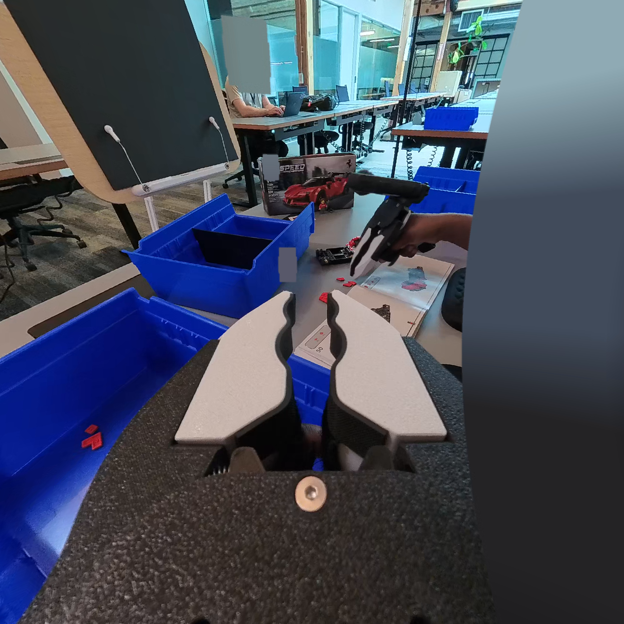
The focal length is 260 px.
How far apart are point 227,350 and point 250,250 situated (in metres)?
0.435

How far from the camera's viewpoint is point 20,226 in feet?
6.456

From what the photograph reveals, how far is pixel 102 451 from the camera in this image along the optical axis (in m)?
0.262

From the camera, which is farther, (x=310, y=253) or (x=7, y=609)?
(x=310, y=253)

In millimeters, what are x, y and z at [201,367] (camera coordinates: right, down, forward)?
(-35, 18, 83)

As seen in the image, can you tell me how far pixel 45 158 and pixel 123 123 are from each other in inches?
52.38

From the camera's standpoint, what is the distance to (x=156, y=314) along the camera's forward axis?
299mm

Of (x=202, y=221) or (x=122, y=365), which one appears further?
(x=202, y=221)

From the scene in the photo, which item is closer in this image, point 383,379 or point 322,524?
point 322,524

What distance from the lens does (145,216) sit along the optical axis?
275.8cm

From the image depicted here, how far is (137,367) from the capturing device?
330mm

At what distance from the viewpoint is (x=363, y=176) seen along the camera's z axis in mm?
396

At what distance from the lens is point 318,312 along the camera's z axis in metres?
0.435

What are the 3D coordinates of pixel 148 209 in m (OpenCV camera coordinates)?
(-0.323, -0.203, 0.517)

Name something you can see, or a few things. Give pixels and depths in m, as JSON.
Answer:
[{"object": "blue bin", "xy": [67, 388], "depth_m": 0.267}]

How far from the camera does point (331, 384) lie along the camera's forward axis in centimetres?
7.8

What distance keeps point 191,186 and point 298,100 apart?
1.809m

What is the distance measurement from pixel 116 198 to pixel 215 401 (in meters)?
0.510
